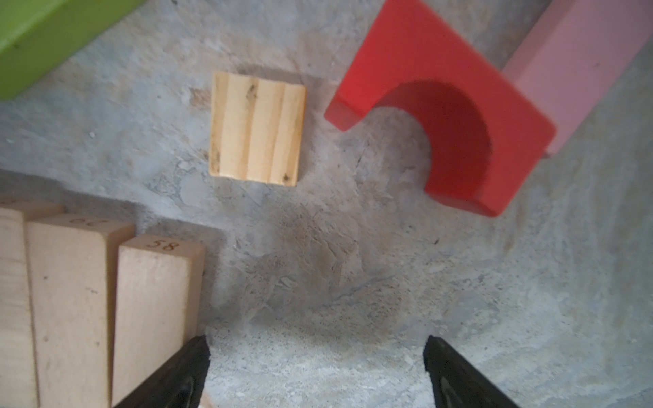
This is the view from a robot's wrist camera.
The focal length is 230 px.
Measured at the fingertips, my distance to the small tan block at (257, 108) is 8.8 cm.
